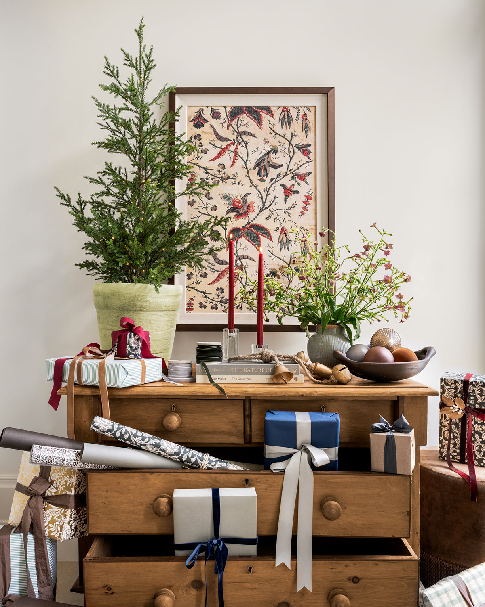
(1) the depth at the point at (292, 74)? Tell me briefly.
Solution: About 6.0 feet from the camera.
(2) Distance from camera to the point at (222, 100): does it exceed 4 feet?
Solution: Yep
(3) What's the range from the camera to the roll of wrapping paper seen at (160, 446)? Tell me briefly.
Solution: I'd say 4.2 feet.
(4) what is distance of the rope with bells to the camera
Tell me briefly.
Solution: 4.7 feet.
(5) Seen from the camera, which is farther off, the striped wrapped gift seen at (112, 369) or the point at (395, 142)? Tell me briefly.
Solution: The point at (395, 142), it's more distant.
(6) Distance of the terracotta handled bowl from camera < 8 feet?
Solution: Yep
